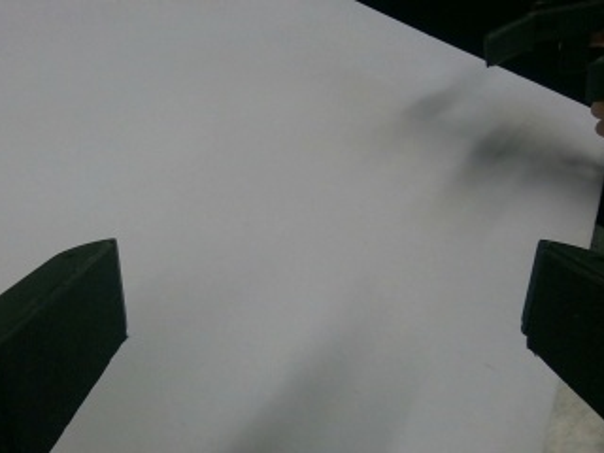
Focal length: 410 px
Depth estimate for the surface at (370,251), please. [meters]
0.249 m
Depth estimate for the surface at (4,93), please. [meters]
0.262 m
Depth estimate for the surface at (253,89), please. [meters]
0.346 m
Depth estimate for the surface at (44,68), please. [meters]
0.291 m
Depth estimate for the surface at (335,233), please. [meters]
0.252 m
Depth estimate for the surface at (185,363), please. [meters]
0.173 m
